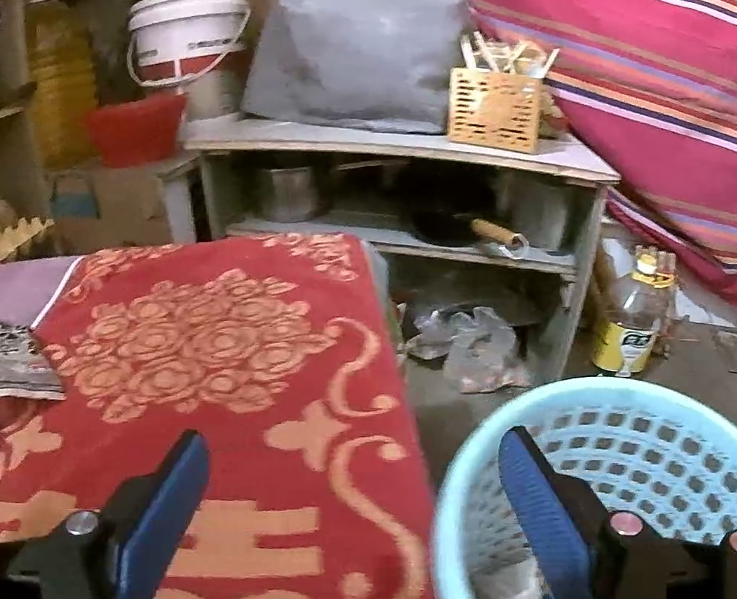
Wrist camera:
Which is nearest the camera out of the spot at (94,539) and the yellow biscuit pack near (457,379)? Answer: No yellow biscuit pack in this image.
At which pixel can you see a grey low cabinet, and how far away, in inches? Answer: (408,194), 35.2 in
Give a pixel on a light blue basket, and its distance along the optical axis in inches. Answer: (680,451), 10.5 in
What's the straight distance from the spot at (587,354) over to the spot at (314,542)? Answer in inches. Just the number. Answer: 40.7
Distance, the spot at (560,161) to the spot at (4,179)? Answer in inches. Just the number. Answer: 44.5
